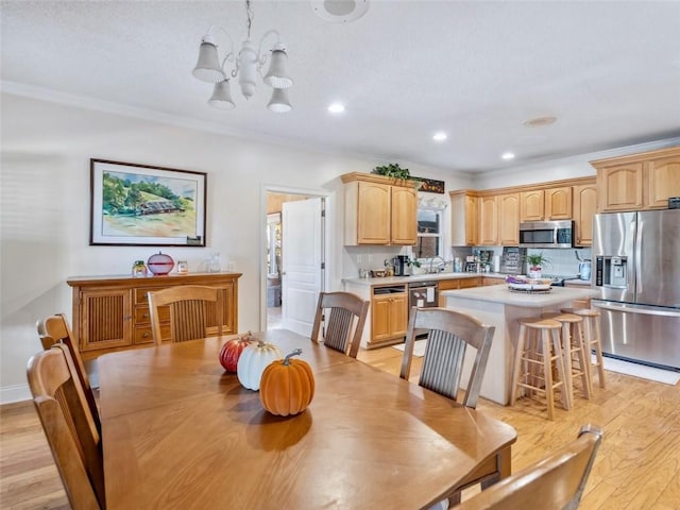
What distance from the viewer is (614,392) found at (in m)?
3.38

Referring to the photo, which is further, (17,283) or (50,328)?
(17,283)

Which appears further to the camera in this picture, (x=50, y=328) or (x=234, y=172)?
(x=234, y=172)

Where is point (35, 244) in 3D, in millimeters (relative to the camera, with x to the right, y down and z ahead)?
(-2662, -88, 3242)

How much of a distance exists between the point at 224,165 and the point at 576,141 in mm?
4378

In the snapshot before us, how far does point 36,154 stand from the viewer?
324 centimetres

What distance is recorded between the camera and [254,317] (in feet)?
14.6

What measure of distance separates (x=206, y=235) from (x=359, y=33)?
104 inches

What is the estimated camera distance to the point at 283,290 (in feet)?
19.3

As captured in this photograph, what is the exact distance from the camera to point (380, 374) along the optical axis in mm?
1612

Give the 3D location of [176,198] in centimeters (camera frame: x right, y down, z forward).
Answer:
(-171, -60, 389)

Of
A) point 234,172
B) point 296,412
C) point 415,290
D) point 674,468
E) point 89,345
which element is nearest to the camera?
point 296,412

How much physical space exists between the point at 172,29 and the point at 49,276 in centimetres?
243

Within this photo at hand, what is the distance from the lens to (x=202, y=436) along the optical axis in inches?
43.0

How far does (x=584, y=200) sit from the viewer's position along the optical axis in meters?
5.16

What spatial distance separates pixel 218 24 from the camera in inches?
89.7

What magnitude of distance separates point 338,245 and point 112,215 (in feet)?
8.94

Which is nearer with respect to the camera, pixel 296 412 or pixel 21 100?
pixel 296 412

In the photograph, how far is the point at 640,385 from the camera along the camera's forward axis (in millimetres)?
3564

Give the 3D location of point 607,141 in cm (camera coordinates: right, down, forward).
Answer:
(339, -143, 470)

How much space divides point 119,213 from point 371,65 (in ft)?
8.86

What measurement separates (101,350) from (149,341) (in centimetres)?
36

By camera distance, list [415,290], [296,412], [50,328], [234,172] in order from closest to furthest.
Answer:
[296,412]
[50,328]
[234,172]
[415,290]
